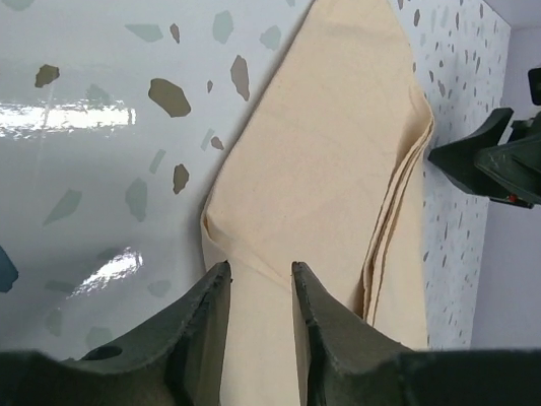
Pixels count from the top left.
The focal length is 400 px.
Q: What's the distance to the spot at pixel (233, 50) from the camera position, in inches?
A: About 7.1 inches.
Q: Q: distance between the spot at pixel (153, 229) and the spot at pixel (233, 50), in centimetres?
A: It's about 8.8 centimetres.
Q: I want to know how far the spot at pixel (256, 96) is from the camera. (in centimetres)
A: Roughly 19.7 centimetres from the viewpoint.
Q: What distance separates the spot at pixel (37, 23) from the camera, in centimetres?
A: The spot at pixel (37, 23) sits about 11.9 centimetres away.
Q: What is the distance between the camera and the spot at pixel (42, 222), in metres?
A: The camera is 0.129 metres from the spot at pixel (42, 222).
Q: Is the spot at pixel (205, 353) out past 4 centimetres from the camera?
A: yes
